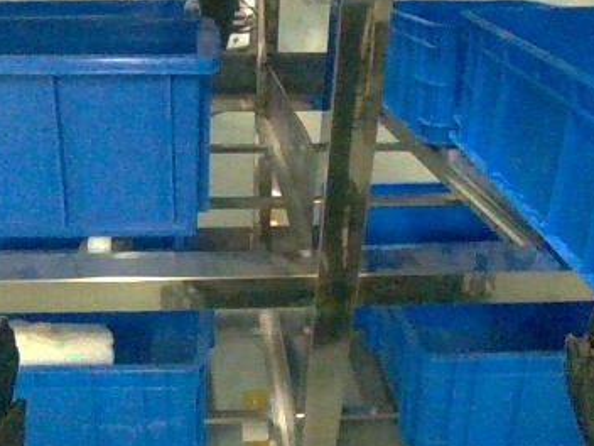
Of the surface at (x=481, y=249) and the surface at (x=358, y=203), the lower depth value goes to the surface at (x=358, y=203).
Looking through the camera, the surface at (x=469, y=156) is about 83.5 cm away.
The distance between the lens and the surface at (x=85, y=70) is 55.5 cm.
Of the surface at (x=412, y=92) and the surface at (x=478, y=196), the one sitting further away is the surface at (x=412, y=92).
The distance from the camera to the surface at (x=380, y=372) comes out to 125.1 cm.
